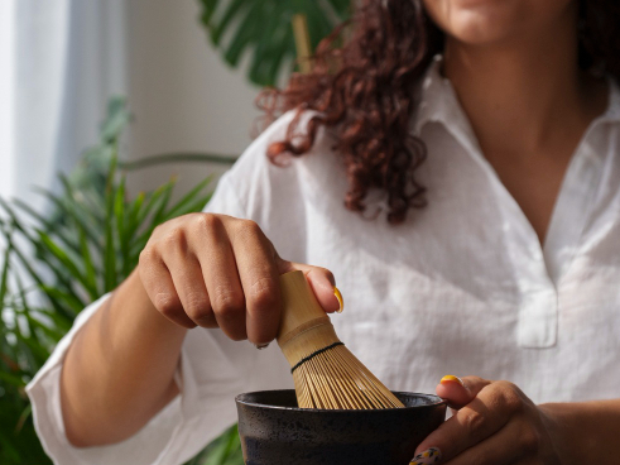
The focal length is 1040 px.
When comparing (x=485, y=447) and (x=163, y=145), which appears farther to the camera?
(x=163, y=145)

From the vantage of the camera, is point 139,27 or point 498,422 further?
point 139,27

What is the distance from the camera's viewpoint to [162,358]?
1.07 meters

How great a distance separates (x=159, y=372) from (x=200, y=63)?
207 centimetres

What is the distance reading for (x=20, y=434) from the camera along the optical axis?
167cm

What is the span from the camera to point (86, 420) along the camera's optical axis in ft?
3.67

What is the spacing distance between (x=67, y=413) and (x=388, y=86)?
1.90 feet

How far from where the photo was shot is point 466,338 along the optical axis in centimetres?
124

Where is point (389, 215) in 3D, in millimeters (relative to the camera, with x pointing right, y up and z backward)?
(98, 21, -1276)

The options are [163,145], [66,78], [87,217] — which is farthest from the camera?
[163,145]

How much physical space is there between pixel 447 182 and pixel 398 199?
0.28 ft

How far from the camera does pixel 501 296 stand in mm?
1251

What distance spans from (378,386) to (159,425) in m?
0.56

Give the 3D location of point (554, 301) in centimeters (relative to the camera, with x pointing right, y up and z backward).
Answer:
(30, -8, -123)

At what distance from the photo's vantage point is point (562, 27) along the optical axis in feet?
4.65

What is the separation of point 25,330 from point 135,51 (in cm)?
92

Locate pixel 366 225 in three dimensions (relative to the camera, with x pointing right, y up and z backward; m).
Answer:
(0.07, 0.01, -1.29)

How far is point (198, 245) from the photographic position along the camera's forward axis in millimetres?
786

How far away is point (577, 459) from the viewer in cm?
83

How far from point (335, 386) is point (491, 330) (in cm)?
58

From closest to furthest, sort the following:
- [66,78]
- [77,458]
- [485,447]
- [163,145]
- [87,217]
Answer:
[485,447]
[77,458]
[87,217]
[66,78]
[163,145]

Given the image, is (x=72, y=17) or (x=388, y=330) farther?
(x=72, y=17)

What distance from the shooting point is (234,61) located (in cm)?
281
